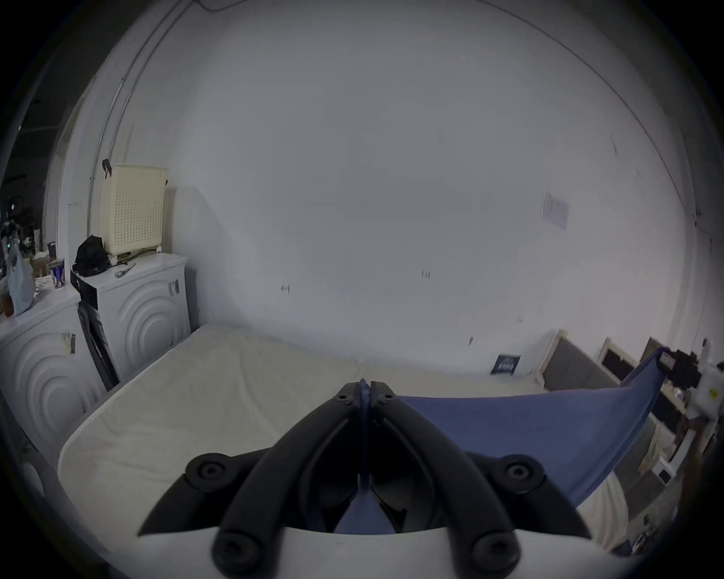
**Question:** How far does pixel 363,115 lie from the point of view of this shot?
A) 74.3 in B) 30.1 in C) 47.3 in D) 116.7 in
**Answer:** B) 30.1 in

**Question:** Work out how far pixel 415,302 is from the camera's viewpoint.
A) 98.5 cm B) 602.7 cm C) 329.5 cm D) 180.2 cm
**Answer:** A) 98.5 cm

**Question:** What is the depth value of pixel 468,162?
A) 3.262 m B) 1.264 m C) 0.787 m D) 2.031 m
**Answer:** C) 0.787 m

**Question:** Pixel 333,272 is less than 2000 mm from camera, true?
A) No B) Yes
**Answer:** B) Yes

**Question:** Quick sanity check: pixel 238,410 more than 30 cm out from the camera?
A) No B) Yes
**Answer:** B) Yes

